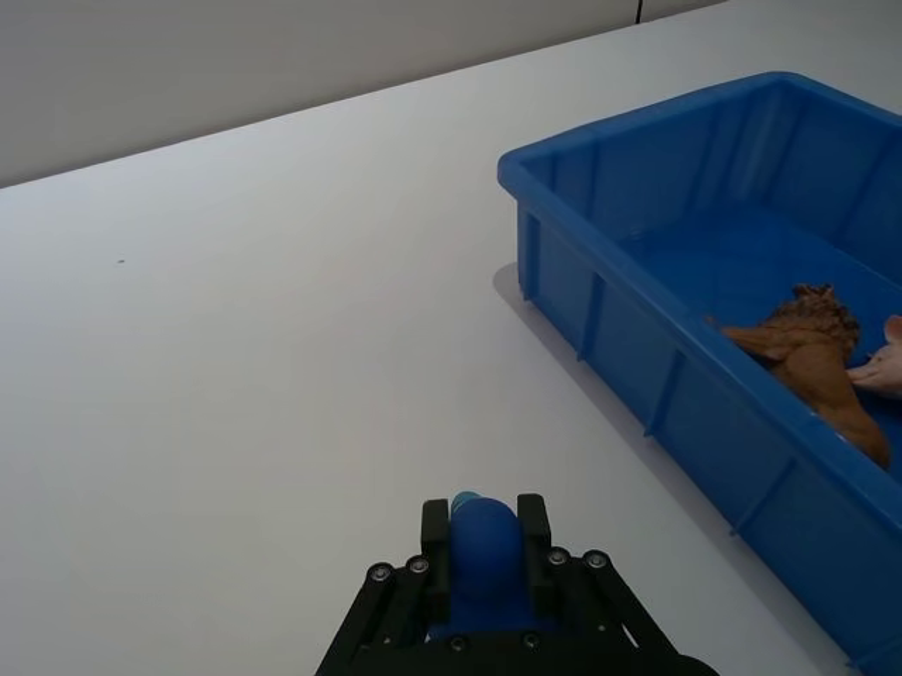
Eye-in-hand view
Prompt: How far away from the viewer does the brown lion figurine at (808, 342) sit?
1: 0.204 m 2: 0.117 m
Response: 1

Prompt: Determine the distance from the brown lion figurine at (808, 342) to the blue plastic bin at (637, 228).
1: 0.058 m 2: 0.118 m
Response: 2

